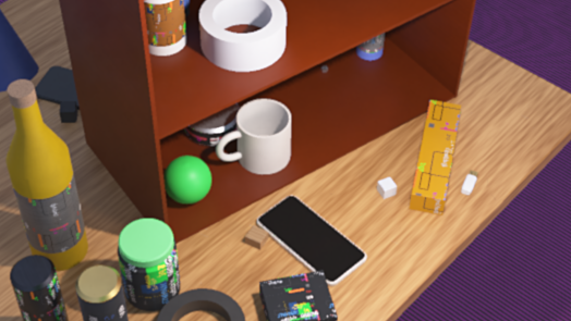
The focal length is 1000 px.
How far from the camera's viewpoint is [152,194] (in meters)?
1.31

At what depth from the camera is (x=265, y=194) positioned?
1.42 meters

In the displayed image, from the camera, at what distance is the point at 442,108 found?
1.50 meters

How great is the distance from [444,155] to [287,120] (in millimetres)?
229

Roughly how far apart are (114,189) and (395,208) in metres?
0.40

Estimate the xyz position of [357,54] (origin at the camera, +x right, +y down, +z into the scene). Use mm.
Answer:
(117, -170, 1618)

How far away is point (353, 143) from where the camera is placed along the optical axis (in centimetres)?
148.8

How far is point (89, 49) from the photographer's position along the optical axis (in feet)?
4.15

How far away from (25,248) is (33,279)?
205mm

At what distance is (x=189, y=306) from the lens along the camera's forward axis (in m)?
1.28

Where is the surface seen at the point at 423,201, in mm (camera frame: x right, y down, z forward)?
(190, 57, 1393)

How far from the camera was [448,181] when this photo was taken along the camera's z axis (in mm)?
1403

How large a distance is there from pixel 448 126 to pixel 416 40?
17.8 cm

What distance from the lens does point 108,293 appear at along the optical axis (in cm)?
114.8

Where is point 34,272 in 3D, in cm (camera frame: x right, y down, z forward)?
(-29.3, 13.1, 116.5)

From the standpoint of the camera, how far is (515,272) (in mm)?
2501
